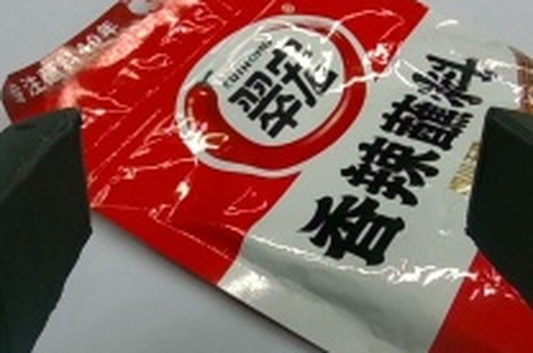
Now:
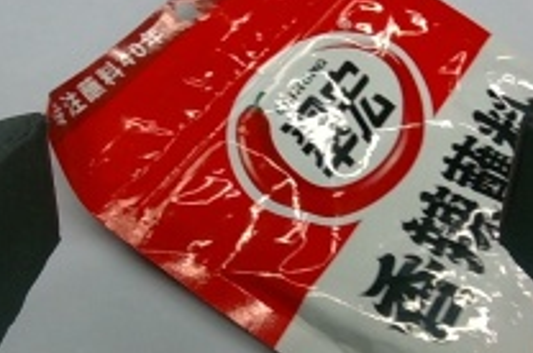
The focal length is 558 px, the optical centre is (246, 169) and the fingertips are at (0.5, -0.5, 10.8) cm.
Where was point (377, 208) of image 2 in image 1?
[318, 160]
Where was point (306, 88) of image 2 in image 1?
[252, 64]
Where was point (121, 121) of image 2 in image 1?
[79, 100]
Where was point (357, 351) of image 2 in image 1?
[295, 282]
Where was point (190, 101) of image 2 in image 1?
[143, 80]
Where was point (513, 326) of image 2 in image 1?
[443, 247]
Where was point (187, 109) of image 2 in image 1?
[140, 87]
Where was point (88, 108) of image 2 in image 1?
[47, 89]
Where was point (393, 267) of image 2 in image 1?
[330, 206]
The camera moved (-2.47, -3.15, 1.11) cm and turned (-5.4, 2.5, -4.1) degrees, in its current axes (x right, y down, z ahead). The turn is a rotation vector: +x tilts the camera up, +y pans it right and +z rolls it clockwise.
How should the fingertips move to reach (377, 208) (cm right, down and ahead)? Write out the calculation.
In image 1: (318, 160)
Lens distortion: small
Without the rotation = (318, 160) rotated by (5.4, -2.5, 4.1) degrees = (296, 112)
Shift in y = 112 - 208 = -96 px
Pixels from centre = 112 - 169 = -57 px
Depth = (focal length * move down - pixels from centre * move ahead) / shift = (558 * (-3.15) - (-57) * 1.11) / (-96) = (-1757.7 - (-63.27)) / (-96) = -1694.43 / (-96) = 17.7 cm
Right of the camera = (x - centre x) * depth / focal length = (377 - 246) * 17.7 / 558 = 4.2 cm
Down from the camera = (y - centre y) * depth / focal length = (208 - 169) * 17.7 / 558 = 1.2 cm
Offset = (right, down, depth) - fingertips = (4.2, 1.2, 17.7) - (0.5, -0.5, 10.8) = (3.7, 1.7, 6.9) cm
Between the fingers? no
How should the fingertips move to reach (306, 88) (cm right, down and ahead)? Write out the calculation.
In image 1: (252, 64)
Lens distortion: small
Without the rotation = (252, 64) rotated by (5.4, -2.5, 4.1) degrees = (237, 8)
Shift in y = 8 - 88 = -80 px
Pixels from centre = 8 - 169 = -161 px
Depth = (focal length * move down - pixels from centre * move ahead) / shift = (558 * (-3.15) - (-161) * 1.11) / (-80) = (-1757.7 - (-178.71)) / (-80) = -1578.99 / (-80) = 19.7 cm
Right of the camera = (x - centre x) * depth / focal length = (306 - 246) * 19.7 / 558 = 2.1 cm
Down from the camera = (y - centre y) * depth / focal length = (88 - 169) * 19.7 / 558 = -2.9 cm
Offset = (right, down, depth) - fingertips = (2.1, -2.9, 19.7) - (0.5, -0.5, 10.8) = (1.6, -2.4, 8.9) cm
Between the fingers? no
